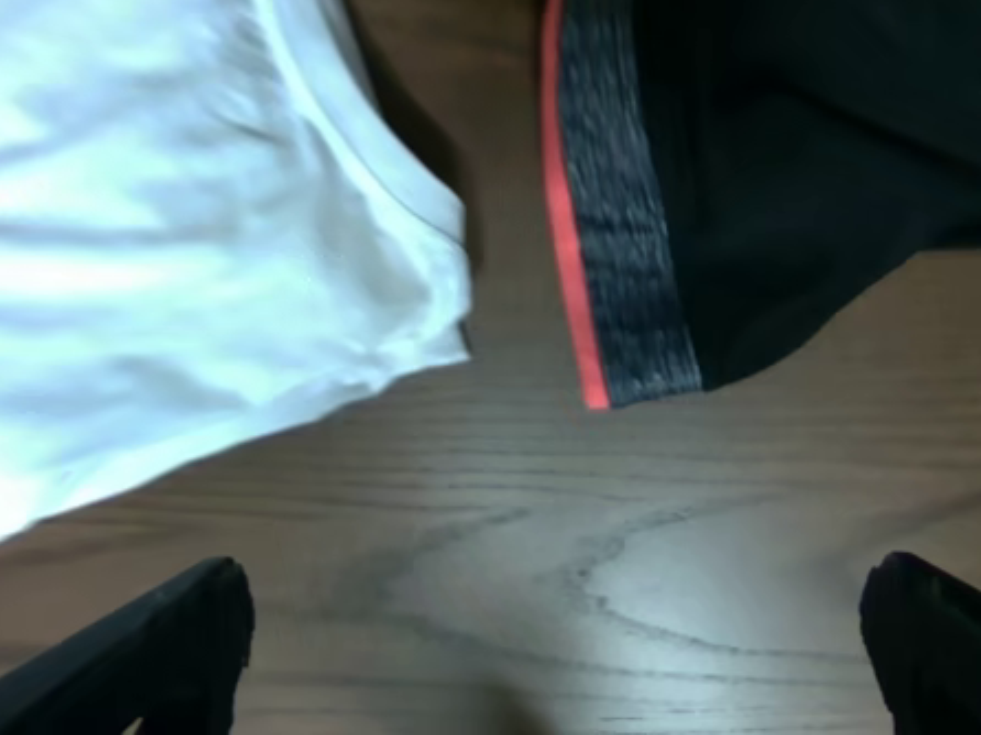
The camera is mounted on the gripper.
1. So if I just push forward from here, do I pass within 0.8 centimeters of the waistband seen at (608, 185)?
no
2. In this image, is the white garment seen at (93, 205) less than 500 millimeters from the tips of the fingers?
yes
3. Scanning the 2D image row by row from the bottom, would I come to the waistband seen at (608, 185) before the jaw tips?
no
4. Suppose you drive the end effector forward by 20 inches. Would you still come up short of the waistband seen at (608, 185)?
no
